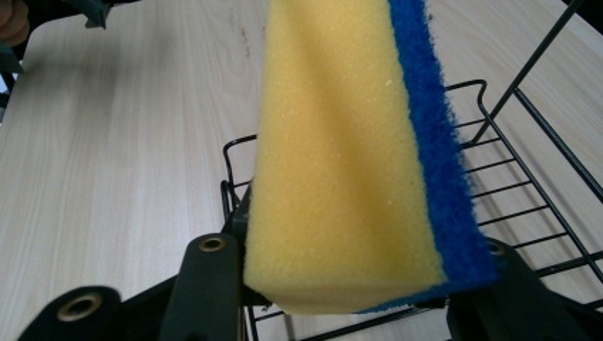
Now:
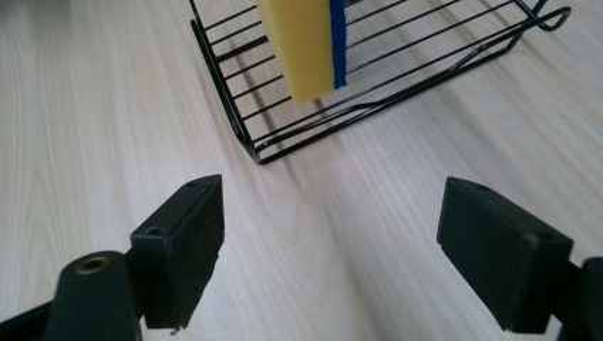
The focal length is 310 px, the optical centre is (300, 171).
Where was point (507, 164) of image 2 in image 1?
out of view
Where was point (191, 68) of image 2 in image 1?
[214, 208]
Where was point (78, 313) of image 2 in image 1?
on the gripper
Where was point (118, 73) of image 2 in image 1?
[141, 193]
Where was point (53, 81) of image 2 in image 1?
[76, 187]
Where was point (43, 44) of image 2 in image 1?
[77, 140]
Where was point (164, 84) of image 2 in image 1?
[183, 220]
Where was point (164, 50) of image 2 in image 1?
[191, 178]
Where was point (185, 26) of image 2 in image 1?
[217, 154]
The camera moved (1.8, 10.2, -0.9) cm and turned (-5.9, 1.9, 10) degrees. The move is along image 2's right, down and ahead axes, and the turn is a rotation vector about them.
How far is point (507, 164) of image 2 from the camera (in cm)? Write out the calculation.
In image 1: out of view, so can't triangulate
Depth by eye ≈ 18.9 cm
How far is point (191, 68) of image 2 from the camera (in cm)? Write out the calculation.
In image 1: (214, 208)
Lens distortion: small
Without the rotation = (214, 208) rotated by (5.9, -1.9, -10) degrees = (209, 191)
Parallax in y = 191 − 68 = 123 px
Pixels from centre = 191 − 171 = 20 px
Depth = (focal length × move down − pixels from centre × move ahead) / parallax = (310 × 10.2 − 20 × (-0.9)) / 123 = (3162 − (-18)) / 123 = 3180 / 123 = 25.9 cm
